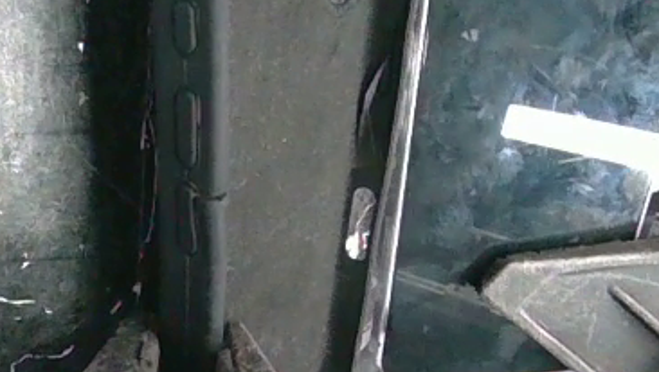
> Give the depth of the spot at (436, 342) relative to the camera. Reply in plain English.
Looks like 22.5 centimeters.
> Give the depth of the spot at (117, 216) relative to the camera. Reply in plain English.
Looks like 12.9 centimeters.
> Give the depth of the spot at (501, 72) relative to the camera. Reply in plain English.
Looks like 19.5 centimeters.
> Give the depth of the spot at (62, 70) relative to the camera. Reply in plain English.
Looks like 11.1 centimeters.
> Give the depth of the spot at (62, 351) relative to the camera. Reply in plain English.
Looks like 12.8 centimeters.
